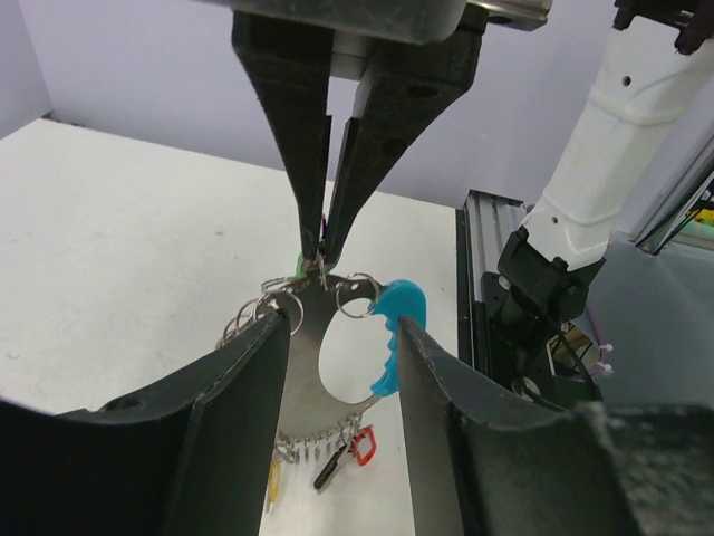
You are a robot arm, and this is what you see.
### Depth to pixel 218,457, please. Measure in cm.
7.8 centimeters

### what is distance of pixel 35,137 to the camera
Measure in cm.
67.6 centimeters

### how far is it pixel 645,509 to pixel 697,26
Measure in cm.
33.7 centimeters

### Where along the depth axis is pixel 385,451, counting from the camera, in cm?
39.4 centimeters

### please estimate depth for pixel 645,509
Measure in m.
0.029 meters

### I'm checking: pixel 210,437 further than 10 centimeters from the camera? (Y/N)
N

